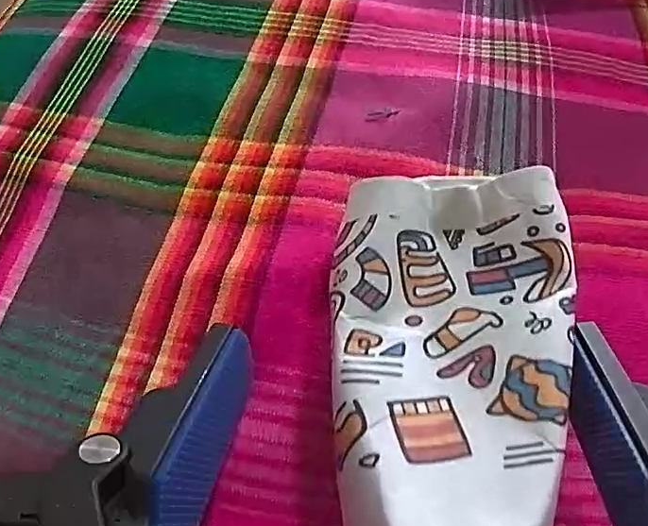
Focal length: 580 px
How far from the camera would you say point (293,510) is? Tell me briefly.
The camera is separated from point (293,510) by 0.112 m.

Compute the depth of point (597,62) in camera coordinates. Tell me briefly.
The distance from the camera to point (597,62) is 0.178 m.

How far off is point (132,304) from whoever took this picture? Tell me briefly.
The depth of point (132,304) is 0.137 m.

